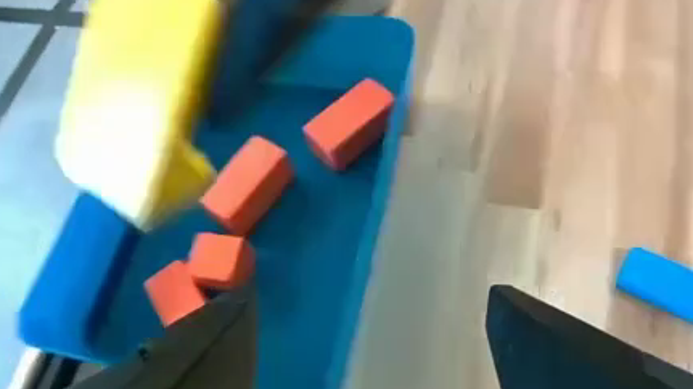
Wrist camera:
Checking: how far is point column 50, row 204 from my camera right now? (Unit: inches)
About 57.6 in.
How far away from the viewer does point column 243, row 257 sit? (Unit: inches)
About 12.9 in.
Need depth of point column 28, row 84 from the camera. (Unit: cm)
About 172.2 cm.
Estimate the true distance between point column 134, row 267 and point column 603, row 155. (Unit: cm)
About 32.9 cm.
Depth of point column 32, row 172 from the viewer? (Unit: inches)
About 60.3 in.
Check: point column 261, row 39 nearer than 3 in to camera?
No.
